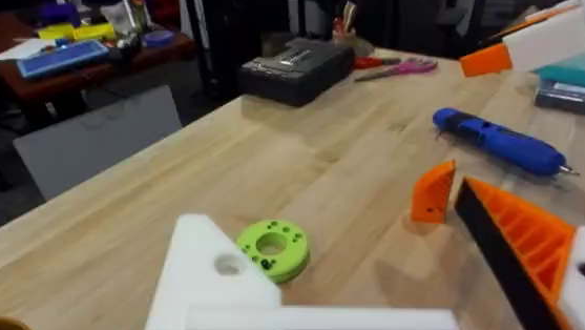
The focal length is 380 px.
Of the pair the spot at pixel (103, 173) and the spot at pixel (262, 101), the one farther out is the spot at pixel (262, 101).
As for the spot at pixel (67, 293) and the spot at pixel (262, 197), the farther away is the spot at pixel (262, 197).
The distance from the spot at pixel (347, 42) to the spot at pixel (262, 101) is 292mm.
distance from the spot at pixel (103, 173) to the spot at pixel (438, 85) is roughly 679mm
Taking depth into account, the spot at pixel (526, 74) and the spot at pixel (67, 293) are 926mm apart.
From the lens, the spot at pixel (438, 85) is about 824mm away.
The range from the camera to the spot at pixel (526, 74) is 837mm.
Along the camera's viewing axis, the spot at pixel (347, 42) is 955mm out.
